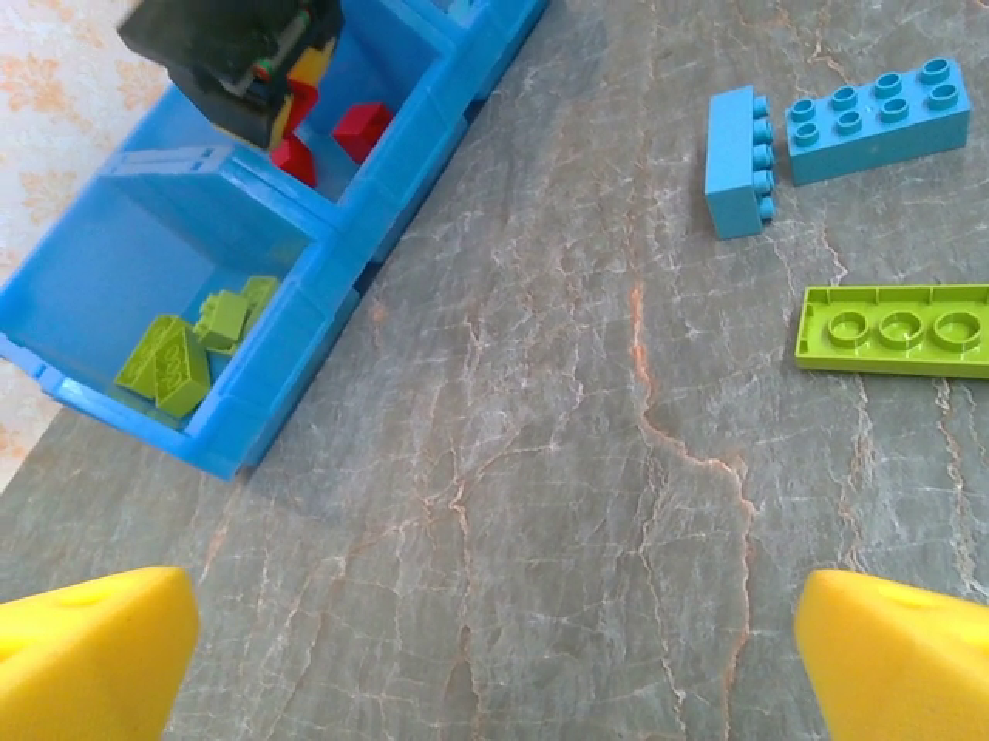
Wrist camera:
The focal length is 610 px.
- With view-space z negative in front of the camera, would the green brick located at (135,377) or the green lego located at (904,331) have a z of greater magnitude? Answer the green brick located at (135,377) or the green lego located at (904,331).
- the green brick
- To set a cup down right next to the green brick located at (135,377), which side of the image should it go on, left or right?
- left
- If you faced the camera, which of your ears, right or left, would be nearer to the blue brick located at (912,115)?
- left
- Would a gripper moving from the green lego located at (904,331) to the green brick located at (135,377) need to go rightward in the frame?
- no
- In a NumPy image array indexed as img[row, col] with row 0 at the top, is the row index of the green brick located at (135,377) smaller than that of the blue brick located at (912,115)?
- no
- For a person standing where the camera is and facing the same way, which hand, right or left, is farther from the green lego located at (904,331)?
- left
